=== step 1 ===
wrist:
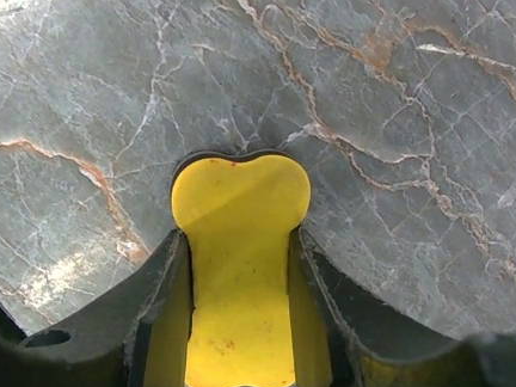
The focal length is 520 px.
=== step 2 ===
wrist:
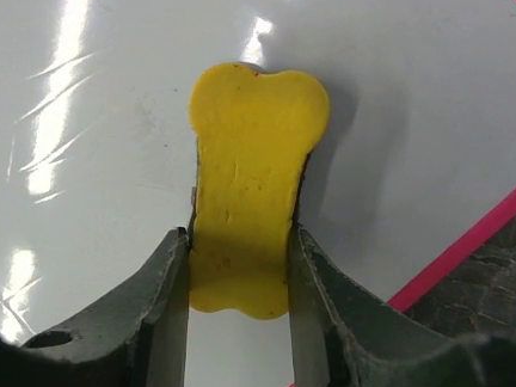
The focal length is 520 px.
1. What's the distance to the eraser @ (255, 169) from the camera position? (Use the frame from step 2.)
13.8 cm
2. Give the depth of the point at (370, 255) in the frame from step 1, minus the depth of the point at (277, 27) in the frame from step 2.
2.2 cm
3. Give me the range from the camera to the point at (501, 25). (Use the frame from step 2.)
13.9 cm
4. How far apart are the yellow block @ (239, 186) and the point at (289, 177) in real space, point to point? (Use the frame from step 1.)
1.4 cm
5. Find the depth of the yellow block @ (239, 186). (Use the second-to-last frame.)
13.7 cm
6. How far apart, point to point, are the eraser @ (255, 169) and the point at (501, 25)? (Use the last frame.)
7.7 cm
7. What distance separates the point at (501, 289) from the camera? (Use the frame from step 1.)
17.8 cm
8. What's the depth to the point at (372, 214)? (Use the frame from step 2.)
15.7 cm
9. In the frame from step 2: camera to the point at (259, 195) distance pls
14.0 cm
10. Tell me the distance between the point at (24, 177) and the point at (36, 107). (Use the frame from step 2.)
2.4 cm
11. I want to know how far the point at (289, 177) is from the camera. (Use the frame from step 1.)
13.7 cm
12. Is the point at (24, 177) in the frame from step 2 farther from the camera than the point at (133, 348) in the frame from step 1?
yes
